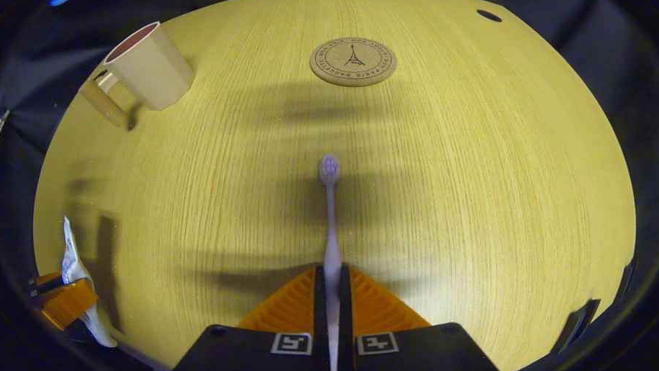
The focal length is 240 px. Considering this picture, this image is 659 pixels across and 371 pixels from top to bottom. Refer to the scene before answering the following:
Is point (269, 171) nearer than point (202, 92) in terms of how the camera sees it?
Yes

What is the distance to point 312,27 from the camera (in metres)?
0.255

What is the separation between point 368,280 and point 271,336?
0.072m

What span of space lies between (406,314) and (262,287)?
10.9 centimetres

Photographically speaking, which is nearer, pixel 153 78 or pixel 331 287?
pixel 331 287

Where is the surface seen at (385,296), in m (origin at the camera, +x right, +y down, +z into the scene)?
(0.029, 0.064, 0.107)

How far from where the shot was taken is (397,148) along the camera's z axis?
184mm

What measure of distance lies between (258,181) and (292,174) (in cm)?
2.8

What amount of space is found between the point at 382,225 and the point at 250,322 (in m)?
0.115

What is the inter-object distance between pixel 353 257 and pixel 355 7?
0.388 m

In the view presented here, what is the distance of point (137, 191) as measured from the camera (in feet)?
0.628

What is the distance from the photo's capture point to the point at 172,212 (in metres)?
0.180

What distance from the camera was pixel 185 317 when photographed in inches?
5.85

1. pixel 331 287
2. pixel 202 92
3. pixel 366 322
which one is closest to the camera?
pixel 366 322

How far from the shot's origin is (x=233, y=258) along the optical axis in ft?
0.540

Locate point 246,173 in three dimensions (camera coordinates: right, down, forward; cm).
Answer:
(-6.9, -1.0, 18.7)

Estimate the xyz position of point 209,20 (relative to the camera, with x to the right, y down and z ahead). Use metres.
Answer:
(-0.235, -0.361, 0.307)

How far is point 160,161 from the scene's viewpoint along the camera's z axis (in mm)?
200

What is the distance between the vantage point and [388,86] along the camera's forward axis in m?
0.208

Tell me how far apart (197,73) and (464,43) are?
0.365 m

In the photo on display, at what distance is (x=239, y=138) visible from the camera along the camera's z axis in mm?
200

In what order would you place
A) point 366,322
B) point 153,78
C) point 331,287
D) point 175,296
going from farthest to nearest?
point 153,78 → point 175,296 → point 331,287 → point 366,322

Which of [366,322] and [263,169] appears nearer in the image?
[366,322]
